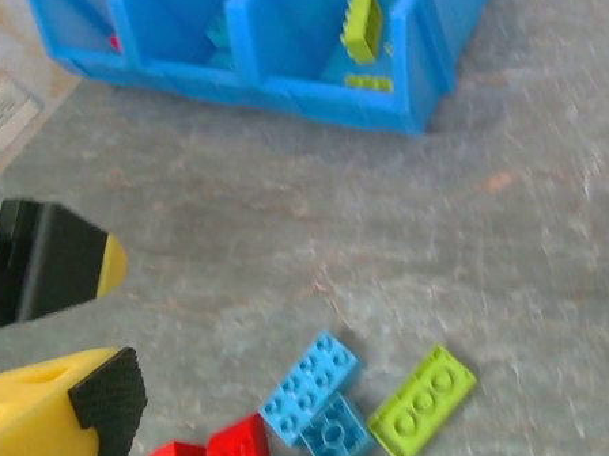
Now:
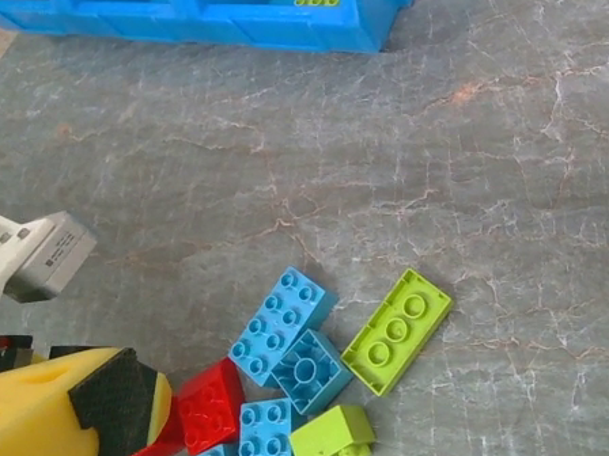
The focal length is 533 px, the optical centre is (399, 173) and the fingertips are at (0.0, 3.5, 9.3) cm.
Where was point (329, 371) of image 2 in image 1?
[355, 436]
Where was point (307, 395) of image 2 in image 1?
out of view
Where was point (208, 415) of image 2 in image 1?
out of view
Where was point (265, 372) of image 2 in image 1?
[294, 432]
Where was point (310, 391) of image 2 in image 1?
[336, 455]
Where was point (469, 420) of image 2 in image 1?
out of view
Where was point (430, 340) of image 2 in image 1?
[453, 416]
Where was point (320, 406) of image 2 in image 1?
out of view
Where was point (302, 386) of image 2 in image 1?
[329, 449]
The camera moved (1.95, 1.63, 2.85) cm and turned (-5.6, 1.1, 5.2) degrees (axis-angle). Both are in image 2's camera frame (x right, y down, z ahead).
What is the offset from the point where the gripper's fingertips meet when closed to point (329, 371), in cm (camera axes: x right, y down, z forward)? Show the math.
Match in image 1: (355, 436)
Lens distortion: small
With the camera's turn undone = (355, 436) rotated by (5.6, -1.1, -5.2) degrees = (368, 378)
Parallax in x = 368 - 329 = 39 px
Pixels from centre = 368 - 399 = -31 px
Depth = (focal length * move right - pixels from centre * move ahead) / parallax = (533 * 1.95 - (-31) * 2.85) / 39 = (1039.35 - (-88.35)) / 39 = 1127.7 / 39 = 28.9 cm
Right of the camera = (x - centre x) * depth / focal length = (329 - 399) * 28.9 / 533 = -3.8 cm
Down from the camera = (y - centre y) * depth / focal length = (371 - 173) * 28.9 / 533 = 10.7 cm
From the fingertips = (right, down, depth) - fingertips = (-3.8, 10.7, 28.9) - (0.0, 3.5, 9.3) = (-3.8, 7.2, 19.6) cm
Between the fingers? no
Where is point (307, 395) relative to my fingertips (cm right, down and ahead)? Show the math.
Match in image 1: out of view, so can't triangulate
Depth: about 29.0 cm
Right of the camera = (x - centre x) * depth / focal length = (307 - 399) * 29.0 / 533 = -5.0 cm
Down from the camera = (y - centre y) * depth / focal length = (395 - 173) * 29.0 / 533 = 12.1 cm
From the fingertips = (right, down, depth) - fingertips = (-5.0, 12.1, 29.0) - (0.0, 3.5, 9.3) = (-5.0, 8.6, 19.7) cm
Between the fingers? no
